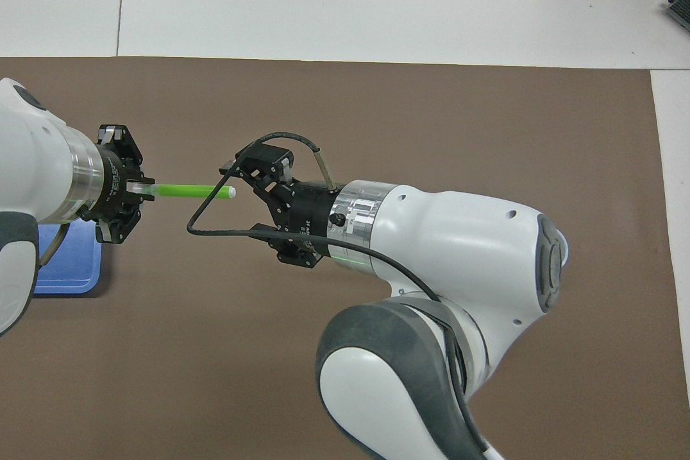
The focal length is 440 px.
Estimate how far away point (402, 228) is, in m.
0.36
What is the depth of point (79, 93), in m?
0.92
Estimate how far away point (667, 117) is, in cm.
92.9
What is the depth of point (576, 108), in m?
0.93
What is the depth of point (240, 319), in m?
0.85
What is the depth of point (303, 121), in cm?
92.1
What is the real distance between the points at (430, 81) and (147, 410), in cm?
87.1
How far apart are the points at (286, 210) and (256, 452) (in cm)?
56.1
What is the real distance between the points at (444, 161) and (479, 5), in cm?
36.9
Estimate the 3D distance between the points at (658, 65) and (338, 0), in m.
0.70
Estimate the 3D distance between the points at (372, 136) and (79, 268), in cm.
64.3
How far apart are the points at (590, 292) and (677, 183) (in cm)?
29.9
